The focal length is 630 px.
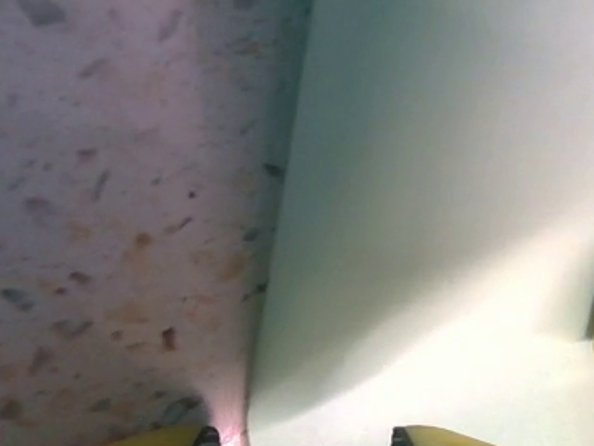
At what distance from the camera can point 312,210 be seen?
0.282ft

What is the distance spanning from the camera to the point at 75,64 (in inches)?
2.48

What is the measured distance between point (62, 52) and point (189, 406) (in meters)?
0.050

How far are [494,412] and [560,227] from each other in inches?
1.69

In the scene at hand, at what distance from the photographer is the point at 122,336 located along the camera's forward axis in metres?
0.078

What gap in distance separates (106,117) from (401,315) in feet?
0.191

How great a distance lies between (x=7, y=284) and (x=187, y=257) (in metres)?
0.021

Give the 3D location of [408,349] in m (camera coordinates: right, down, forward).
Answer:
(0.019, 0.022, 0.108)

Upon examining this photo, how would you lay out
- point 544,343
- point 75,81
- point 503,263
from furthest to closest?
point 544,343
point 503,263
point 75,81

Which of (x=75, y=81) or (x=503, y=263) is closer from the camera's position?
(x=75, y=81)

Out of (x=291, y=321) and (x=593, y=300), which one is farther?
(x=593, y=300)

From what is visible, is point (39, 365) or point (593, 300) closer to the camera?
point (39, 365)

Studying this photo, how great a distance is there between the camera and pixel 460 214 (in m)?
0.100

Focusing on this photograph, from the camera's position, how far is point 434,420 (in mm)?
122

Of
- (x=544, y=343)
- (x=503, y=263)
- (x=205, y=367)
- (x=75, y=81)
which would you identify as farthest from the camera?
(x=544, y=343)

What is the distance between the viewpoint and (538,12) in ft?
0.300

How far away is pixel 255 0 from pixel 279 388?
0.184ft

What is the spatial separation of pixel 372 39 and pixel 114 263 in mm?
42

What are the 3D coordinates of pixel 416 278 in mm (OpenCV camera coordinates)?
(19, 9, 101)

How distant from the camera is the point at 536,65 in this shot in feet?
0.313

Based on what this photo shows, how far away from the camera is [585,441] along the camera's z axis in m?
0.160

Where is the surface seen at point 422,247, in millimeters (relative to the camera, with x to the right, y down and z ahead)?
(19, 4, 98)

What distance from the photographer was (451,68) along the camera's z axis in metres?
0.088
